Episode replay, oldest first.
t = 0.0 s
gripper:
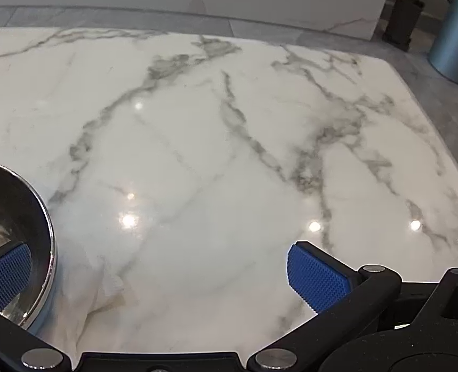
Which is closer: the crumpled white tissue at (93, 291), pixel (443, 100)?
The crumpled white tissue at (93, 291)
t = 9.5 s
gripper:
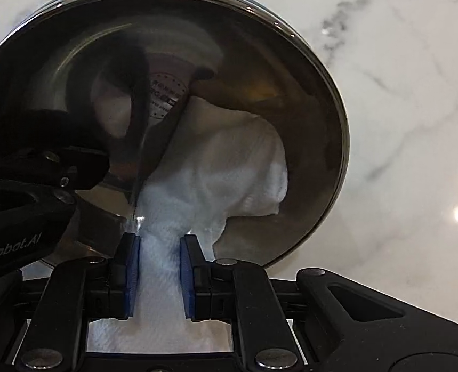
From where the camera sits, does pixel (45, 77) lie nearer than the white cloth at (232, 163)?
Yes
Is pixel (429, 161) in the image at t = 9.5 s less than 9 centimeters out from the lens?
No
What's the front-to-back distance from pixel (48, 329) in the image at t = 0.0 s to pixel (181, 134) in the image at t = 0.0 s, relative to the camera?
~13.7 centimeters
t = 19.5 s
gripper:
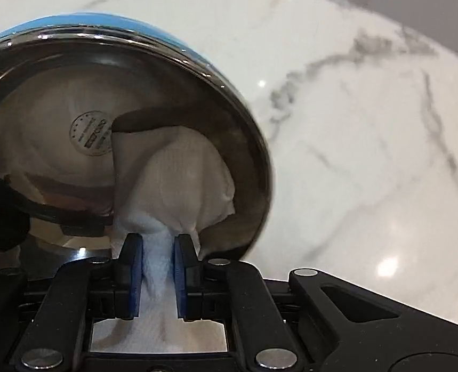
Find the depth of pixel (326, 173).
~25.6 centimeters
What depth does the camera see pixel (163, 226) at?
~13.8 centimeters
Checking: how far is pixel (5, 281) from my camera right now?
~8.1 centimeters
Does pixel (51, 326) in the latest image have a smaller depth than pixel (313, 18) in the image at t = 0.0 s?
Yes
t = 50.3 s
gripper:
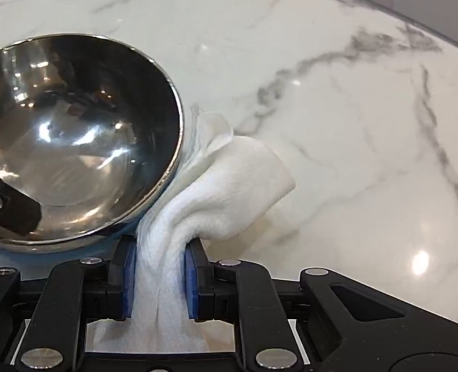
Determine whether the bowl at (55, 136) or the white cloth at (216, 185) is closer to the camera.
The white cloth
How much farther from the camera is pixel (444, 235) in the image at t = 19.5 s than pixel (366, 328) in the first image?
17.8 centimeters
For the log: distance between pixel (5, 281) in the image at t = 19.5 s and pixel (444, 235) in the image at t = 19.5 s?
~26.9 centimeters
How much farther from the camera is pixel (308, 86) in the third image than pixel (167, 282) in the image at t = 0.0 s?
4.0 centimeters
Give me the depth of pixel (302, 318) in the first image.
~26.5 centimeters
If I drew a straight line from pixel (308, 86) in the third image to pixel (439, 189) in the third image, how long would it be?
~13.2 centimeters
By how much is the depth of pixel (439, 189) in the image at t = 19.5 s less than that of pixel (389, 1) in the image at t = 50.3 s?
92.8 centimeters
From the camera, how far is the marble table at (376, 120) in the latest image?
~30.9 centimeters
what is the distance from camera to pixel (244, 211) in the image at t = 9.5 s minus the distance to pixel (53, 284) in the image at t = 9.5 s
~6.6 centimeters
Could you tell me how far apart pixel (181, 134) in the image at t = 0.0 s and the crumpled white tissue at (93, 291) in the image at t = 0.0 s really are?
~16.7 centimeters
